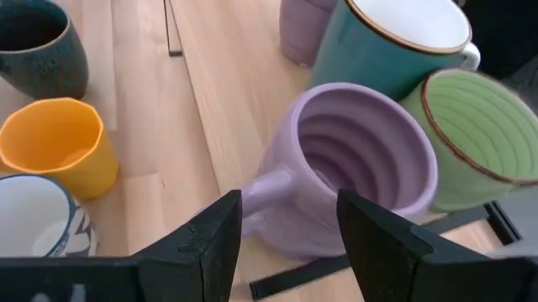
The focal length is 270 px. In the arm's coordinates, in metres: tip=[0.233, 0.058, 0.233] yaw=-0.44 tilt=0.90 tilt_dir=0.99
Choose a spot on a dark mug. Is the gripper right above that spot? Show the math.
Dark mug: at (44, 63)
Where the gripper would land: (268, 233)
Error right in the picture ≈ -0.243 m
Error up in the picture ≈ 0.207 m
Picture right, in the arm's axes = (cos(yaw), sin(yaw)) = (cos(-0.44), sin(-0.44)) = (0.905, -0.426)
Picture up, in the arm's axes = (-sin(yaw), cos(yaw)) = (0.426, 0.905)
Move = error right × picture right + error up × picture up = -0.243 × (0.905, -0.426) + 0.207 × (0.426, 0.905) = (-0.132, 0.291) m
New position = tip + move = (0.233, 0.058) + (-0.132, 0.291) = (0.101, 0.349) m
Distance to move = √((-0.132)² + 0.291²) = 0.320 m
Lined up (within 0.02 m)? 0.320 ≥ 0.02, so no
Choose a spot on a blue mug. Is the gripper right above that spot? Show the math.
Blue mug: at (395, 39)
Where the gripper would land: (268, 233)
Error right in the picture ≈ 0.066 m
Error up in the picture ≈ 0.103 m
Picture right, in the arm's axes = (cos(yaw), sin(yaw)) = (cos(-0.44), sin(-0.44)) = (0.905, -0.426)
Picture up, in the arm's axes = (-sin(yaw), cos(yaw)) = (0.426, 0.905)
Move = error right × picture right + error up × picture up = 0.066 × (0.905, -0.426) + 0.103 × (0.426, 0.905) = (0.104, 0.065) m
New position = tip + move = (0.233, 0.058) + (0.104, 0.065) = (0.337, 0.123) m
Distance to move = √(0.104² + 0.065²) = 0.123 m
Lined up (within 0.02 m)? 0.123 ≥ 0.02, so no
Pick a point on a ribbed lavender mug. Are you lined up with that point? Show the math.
Ribbed lavender mug: at (350, 143)
Where the gripper would land: (268, 233)
Error right in the picture ≈ 0.052 m
Error up in the picture ≈ 0.058 m
Picture right, in the arm's axes = (cos(yaw), sin(yaw)) = (cos(-0.44), sin(-0.44)) = (0.905, -0.426)
Picture up, in the arm's axes = (-sin(yaw), cos(yaw)) = (0.426, 0.905)
Move = error right × picture right + error up × picture up = 0.052 × (0.905, -0.426) + 0.058 × (0.426, 0.905) = (0.072, 0.030) m
New position = tip + move = (0.233, 0.058) + (0.072, 0.030) = (0.305, 0.088) m
Distance to move = √(0.072² + 0.030²) = 0.078 m
Lined up (within 0.02 m)? 0.078 ≥ 0.02, so no
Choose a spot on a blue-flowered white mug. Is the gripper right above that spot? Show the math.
Blue-flowered white mug: at (47, 230)
Where the gripper would land: (268, 233)
Error right in the picture ≈ -0.174 m
Error up in the picture ≈ 0.021 m
Picture right, in the arm's axes = (cos(yaw), sin(yaw)) = (cos(-0.44), sin(-0.44)) = (0.905, -0.426)
Picture up, in the arm's axes = (-sin(yaw), cos(yaw)) = (0.426, 0.905)
Move = error right × picture right + error up × picture up = -0.174 × (0.905, -0.426) + 0.021 × (0.426, 0.905) = (-0.149, 0.093) m
New position = tip + move = (0.233, 0.058) + (-0.149, 0.093) = (0.084, 0.151) m
Distance to move = √((-0.149)² + 0.093²) = 0.176 m
Lined up (within 0.02 m)? 0.176 ≥ 0.02, so no
